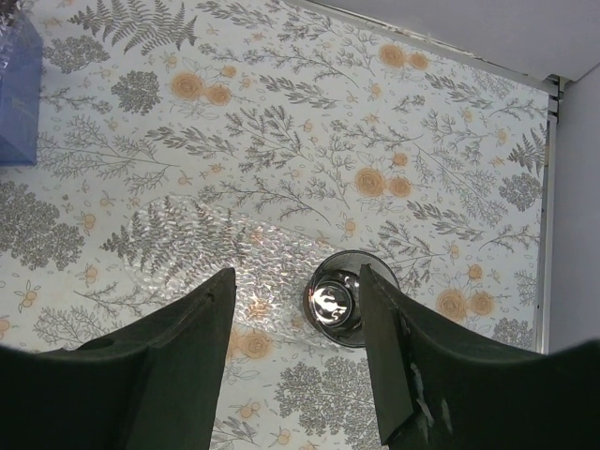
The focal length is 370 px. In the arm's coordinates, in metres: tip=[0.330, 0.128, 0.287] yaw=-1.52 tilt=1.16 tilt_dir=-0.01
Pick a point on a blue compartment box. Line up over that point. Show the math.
Blue compartment box: at (22, 46)
Where the gripper would land: (263, 314)
Offset right in the image ≈ -0.271 m
Offset up in the image ≈ 0.272 m
Image right, in the arm's axes = (cos(yaw), sin(yaw)) = (cos(-1.52), sin(-1.52)) = (0.051, -0.999)
Image up, in the arm's axes = (-sin(yaw), cos(yaw)) = (0.999, 0.051)
Move = offset right * image right + offset up * image up = -0.271 * (0.051, -0.999) + 0.272 * (0.999, 0.051) = (0.258, 0.285) m
Target = tip + move = (0.330, 0.128) + (0.258, 0.285) = (0.588, 0.413) m
Length of the move = sqrt(0.258^2 + 0.285^2) = 0.384 m
Already lined up (within 0.02 m)? 0.384 >= 0.02, so no
